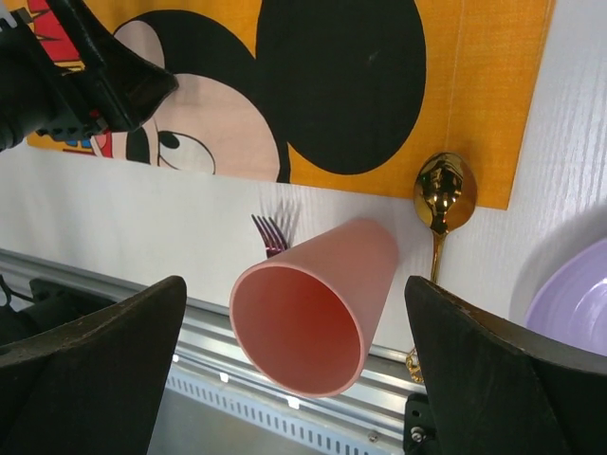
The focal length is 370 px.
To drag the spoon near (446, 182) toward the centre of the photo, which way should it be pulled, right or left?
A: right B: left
B
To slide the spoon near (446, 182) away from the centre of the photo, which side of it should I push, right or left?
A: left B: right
A
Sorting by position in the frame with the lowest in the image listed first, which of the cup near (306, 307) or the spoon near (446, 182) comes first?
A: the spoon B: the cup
B
